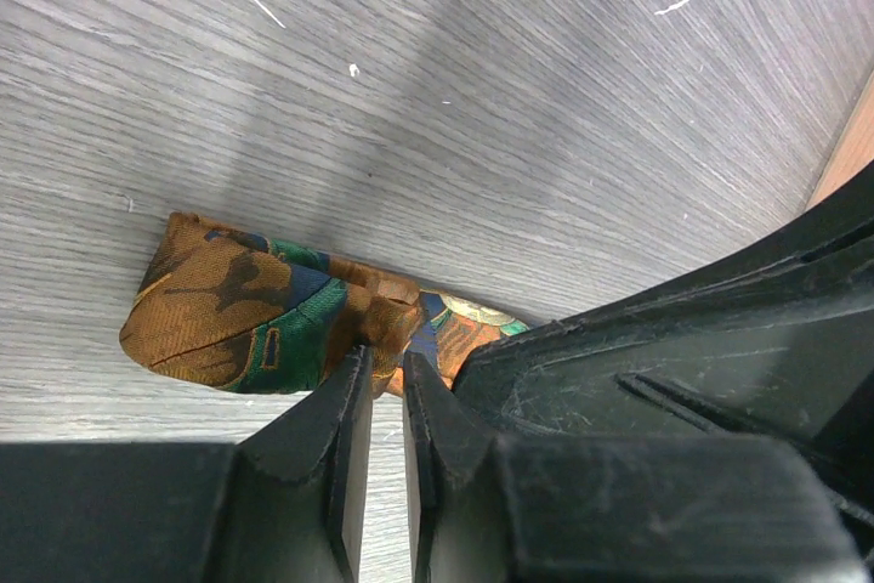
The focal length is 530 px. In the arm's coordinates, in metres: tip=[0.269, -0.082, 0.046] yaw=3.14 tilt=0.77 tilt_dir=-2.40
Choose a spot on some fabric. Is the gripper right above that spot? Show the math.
Fabric: pixel (255, 309)
Going straight down, the gripper lands at: (384, 357)
Gap right in the picture ≈ -0.037 m
Gap up in the picture ≈ 0.027 m
Picture right, in the arm's axes = (cos(yaw), sin(yaw)) = (cos(3.14), sin(3.14)) = (-1.000, 0.002)
Picture up, in the arm's axes = (-sin(yaw), cos(yaw)) = (-0.002, -1.000)
Move = gap right × picture right + gap up × picture up = -0.037 × (-1.000, 0.002) + 0.027 × (-0.002, -1.000) = (0.037, -0.027) m
Target = tip + move = (0.269, -0.082) + (0.037, -0.027) = (0.306, -0.109) m
Distance to move = √(0.037² + (-0.027)²) = 0.046 m
Lined up (within 0.02 m)? 0.046 ≥ 0.02, so no
